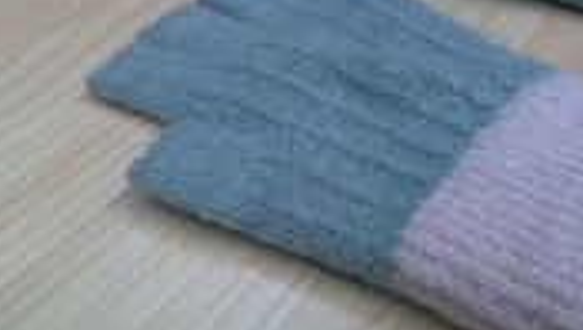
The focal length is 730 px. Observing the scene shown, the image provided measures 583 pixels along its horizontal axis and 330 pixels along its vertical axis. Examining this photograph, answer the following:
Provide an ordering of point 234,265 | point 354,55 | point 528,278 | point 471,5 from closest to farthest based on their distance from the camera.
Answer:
point 528,278 < point 234,265 < point 354,55 < point 471,5

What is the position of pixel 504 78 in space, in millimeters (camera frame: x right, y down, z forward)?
(54, -23, 194)

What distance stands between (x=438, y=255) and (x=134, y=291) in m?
0.06

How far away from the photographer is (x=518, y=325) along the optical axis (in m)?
0.14

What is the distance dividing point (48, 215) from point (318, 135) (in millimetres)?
69

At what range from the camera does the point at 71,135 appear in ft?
0.64

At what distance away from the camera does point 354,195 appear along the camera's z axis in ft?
0.54

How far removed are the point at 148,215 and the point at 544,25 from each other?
5.62 inches

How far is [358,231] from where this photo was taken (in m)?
0.16

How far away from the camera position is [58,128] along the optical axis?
195mm

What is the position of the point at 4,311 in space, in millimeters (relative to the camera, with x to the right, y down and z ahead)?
(-61, 32, 152)

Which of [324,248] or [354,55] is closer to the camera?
[324,248]

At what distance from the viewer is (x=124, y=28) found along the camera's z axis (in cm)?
23.4

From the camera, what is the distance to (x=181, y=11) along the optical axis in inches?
8.79

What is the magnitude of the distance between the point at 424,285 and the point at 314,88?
64 millimetres

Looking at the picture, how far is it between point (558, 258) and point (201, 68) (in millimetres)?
105

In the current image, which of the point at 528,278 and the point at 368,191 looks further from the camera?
the point at 368,191

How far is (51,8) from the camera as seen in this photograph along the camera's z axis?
0.24 metres

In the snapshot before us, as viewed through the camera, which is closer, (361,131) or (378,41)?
(361,131)

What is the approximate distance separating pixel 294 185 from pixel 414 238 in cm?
3.0

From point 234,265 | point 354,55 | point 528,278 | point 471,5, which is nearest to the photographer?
point 528,278

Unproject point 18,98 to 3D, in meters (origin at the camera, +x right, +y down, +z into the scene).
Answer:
(-0.081, -0.019, 0.205)

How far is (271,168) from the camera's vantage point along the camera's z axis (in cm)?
17.2
